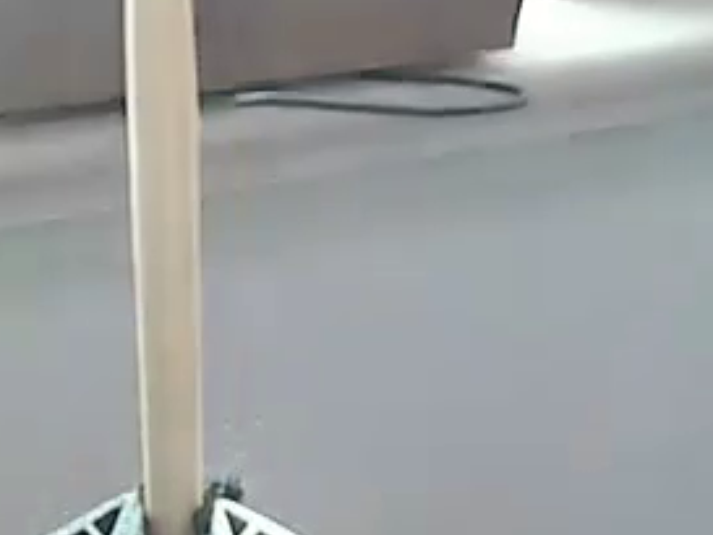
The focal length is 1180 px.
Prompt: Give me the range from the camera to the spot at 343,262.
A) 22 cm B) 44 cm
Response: B

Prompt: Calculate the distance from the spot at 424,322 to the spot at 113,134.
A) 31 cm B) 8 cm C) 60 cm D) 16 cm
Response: D

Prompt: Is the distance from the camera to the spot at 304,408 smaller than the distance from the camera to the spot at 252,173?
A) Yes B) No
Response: B

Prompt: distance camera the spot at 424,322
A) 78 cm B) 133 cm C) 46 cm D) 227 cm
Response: C

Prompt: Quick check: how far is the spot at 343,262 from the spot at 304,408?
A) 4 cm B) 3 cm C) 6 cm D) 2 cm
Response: C

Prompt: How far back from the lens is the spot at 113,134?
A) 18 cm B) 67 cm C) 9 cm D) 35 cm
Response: D

